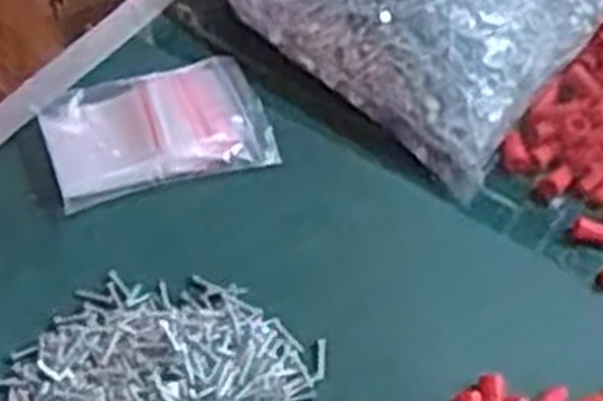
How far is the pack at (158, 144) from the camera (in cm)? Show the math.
Edge pixels: (49, 163), (264, 110)
Actual size ≈ 12.0 cm
Size in pixels = √((264 − 49)² + (163 − 110)²) = 221 px
Focal length ≈ 1120 px
Depth = focal length × actual size ÷ size in pixels = 1120 × 12.0 ÷ 221 = 60.8 cm
